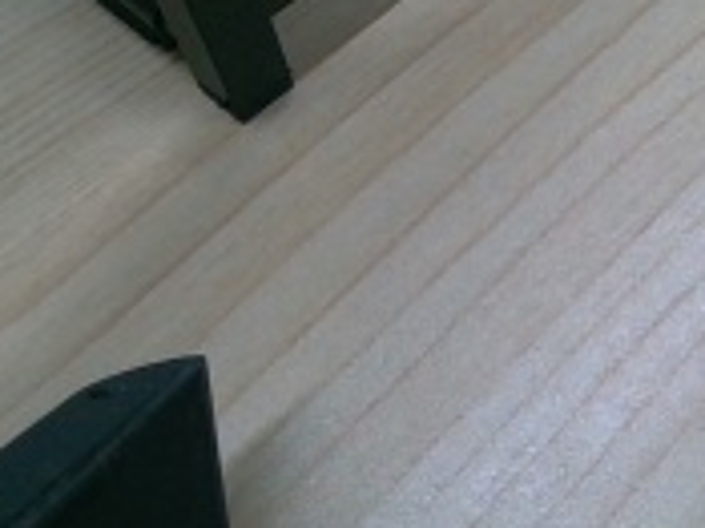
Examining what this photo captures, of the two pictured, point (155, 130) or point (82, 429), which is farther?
point (155, 130)

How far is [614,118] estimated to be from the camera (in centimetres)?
6.2

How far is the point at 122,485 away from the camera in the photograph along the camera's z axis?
0.124 feet

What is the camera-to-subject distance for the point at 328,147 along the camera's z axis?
0.065 metres

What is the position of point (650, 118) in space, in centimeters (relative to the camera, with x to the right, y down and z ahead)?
(2.1, -1.1, 6.1)

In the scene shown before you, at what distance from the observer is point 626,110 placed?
0.204ft

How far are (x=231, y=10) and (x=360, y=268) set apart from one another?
1.9 cm

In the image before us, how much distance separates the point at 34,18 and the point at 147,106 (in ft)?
0.047

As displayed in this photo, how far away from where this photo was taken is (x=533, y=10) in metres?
0.069

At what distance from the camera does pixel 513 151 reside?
0.062 meters

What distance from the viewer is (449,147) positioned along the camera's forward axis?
0.063 meters

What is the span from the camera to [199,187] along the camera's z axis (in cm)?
6.5

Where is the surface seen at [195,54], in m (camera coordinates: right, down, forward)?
(-0.010, -0.014, 0.064)

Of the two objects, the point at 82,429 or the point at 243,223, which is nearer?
the point at 82,429

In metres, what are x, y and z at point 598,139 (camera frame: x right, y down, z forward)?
(0.017, -0.009, 0.061)

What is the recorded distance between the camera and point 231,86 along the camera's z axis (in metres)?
0.065

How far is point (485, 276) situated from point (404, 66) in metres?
0.020

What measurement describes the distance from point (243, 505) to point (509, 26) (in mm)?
41

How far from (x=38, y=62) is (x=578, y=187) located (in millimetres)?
43

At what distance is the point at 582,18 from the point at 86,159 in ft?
0.125
